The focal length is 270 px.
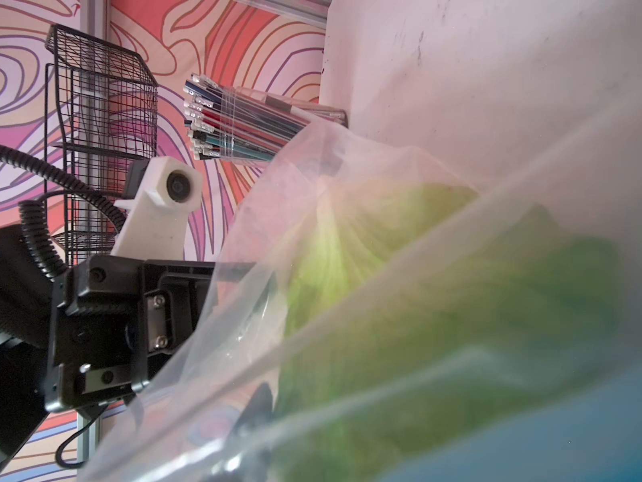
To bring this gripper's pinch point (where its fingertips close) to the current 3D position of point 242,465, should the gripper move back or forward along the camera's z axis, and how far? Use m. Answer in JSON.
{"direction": "back", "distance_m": 0.036}

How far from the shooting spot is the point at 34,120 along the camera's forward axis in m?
0.423

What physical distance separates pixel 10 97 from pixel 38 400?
0.479m

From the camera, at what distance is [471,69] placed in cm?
14.7

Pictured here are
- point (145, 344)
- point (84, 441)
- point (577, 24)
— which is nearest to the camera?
point (577, 24)

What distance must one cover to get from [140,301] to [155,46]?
0.494m

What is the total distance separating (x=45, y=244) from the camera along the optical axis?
0.153m

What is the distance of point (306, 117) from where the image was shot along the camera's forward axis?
0.325 meters

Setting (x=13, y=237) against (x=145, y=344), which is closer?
(x=145, y=344)

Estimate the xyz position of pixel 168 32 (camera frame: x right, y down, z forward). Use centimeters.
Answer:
(-26.5, -33.7, 46.1)

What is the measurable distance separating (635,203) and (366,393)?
0.322ft

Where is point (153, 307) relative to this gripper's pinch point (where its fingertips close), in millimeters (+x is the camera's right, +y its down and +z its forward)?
(-96, -15, 59)

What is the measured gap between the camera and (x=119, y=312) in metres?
0.154

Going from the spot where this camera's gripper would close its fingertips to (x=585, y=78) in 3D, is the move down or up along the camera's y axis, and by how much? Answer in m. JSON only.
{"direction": "up", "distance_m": 0.104}

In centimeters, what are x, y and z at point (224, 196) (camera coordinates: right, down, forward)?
(-19.0, -8.1, 52.3)

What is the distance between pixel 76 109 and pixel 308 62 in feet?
1.308

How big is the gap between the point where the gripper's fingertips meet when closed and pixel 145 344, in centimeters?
10.8

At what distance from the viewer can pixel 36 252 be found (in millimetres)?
150

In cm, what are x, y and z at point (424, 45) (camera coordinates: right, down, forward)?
(7.3, -12.9, 19.2)

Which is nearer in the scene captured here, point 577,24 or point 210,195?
point 577,24

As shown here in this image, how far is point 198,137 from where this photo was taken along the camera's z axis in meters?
0.298

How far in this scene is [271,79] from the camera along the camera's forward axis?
51.3 cm

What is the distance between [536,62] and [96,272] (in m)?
0.229

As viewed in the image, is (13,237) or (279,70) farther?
(279,70)

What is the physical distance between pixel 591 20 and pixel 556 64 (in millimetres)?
13

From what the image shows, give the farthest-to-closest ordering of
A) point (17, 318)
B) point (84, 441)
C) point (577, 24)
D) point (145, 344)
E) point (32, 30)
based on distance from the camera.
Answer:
point (84, 441) > point (32, 30) > point (17, 318) > point (145, 344) > point (577, 24)

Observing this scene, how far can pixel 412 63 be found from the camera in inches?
8.08
